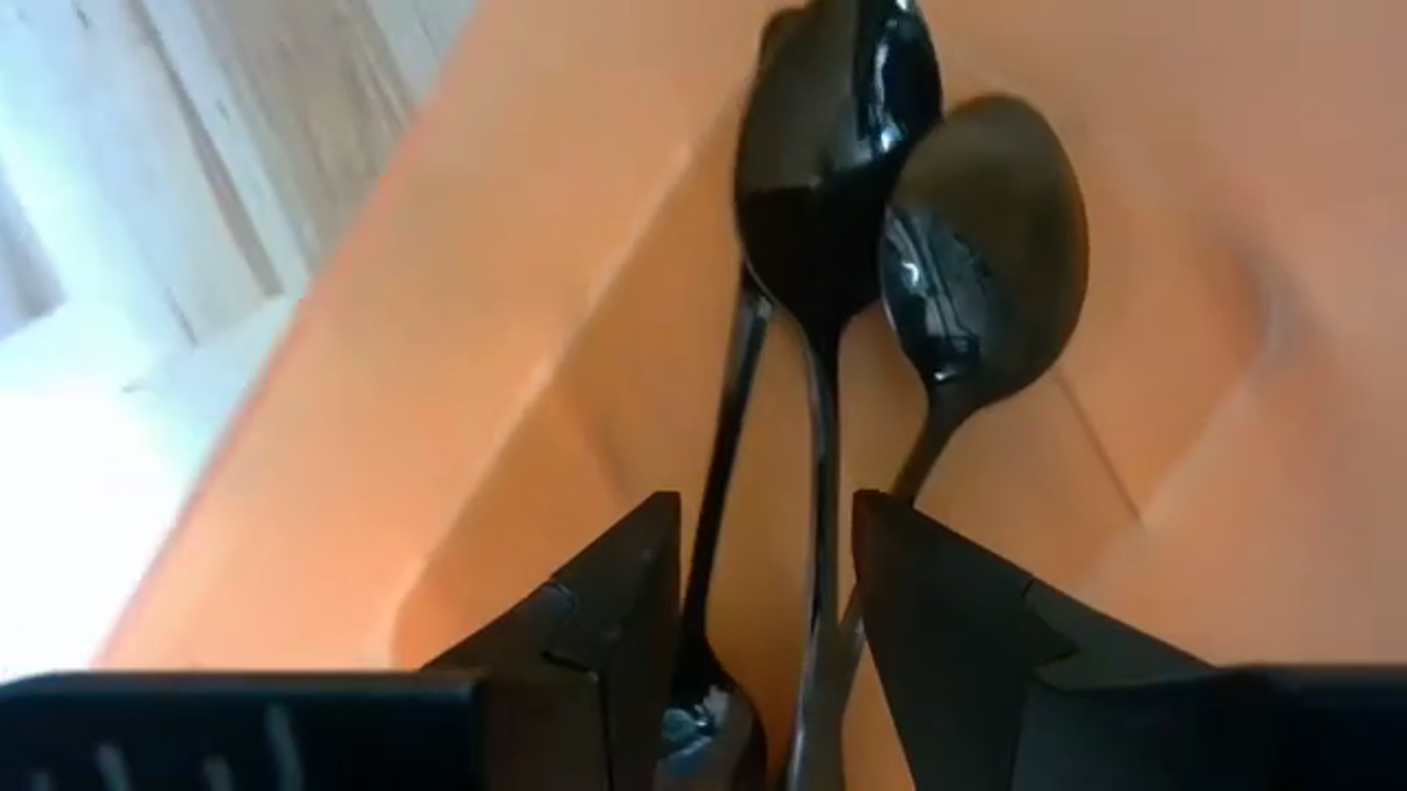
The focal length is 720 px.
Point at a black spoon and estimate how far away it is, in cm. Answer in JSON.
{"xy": [983, 251], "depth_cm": 11.3}
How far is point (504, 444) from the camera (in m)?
0.146
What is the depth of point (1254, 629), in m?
0.129
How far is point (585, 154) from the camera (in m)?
0.141
